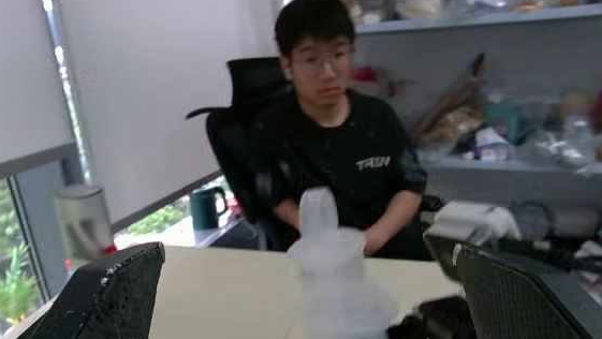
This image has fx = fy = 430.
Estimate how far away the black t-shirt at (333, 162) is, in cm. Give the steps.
Actual size ≈ 41.5 cm
Edge pixels: (258, 169), (415, 155)
Size in the image = √((415 - 258)² + (169 - 155)²) = 158 px
Depth = focal length × actual size / size in the image = 430 × 41.5 / 158 = 112.9 cm
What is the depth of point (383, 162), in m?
1.051
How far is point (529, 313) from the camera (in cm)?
7.4
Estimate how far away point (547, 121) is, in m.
1.387
